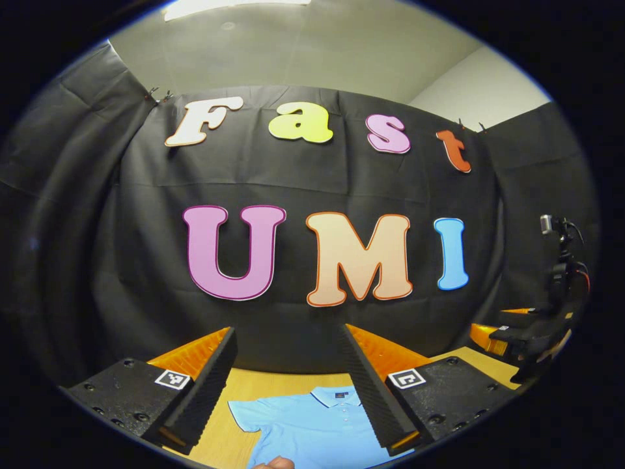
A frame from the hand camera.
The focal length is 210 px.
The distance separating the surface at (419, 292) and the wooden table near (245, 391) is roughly 624 millimetres.
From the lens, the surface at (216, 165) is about 599 millimetres away.
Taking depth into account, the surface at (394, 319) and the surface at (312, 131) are 773 millimetres apart.
